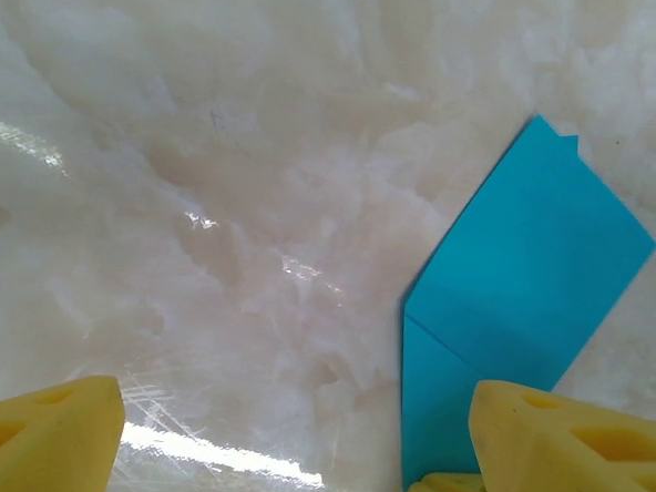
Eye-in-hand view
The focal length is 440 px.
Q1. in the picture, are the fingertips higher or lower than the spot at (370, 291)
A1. The fingertips are lower in the picture.

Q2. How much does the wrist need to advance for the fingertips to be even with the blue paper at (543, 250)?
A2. 104mm or so.

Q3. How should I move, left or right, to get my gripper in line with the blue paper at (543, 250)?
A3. I'm going with right.

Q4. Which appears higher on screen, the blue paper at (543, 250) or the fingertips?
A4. The blue paper at (543, 250) is higher in the photo.

